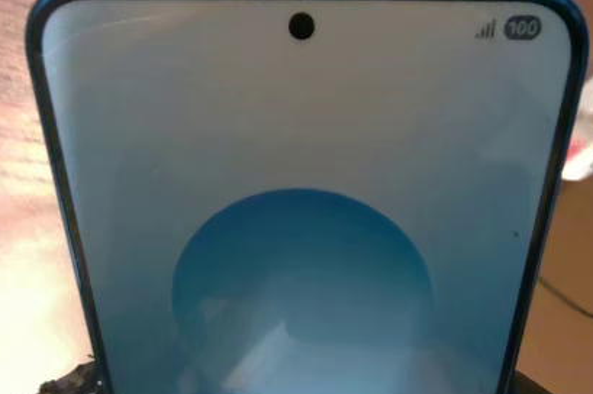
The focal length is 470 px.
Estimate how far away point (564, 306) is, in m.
0.79
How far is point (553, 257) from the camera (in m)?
0.81
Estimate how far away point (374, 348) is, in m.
0.08
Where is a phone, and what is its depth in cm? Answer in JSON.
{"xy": [306, 132], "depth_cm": 6.9}
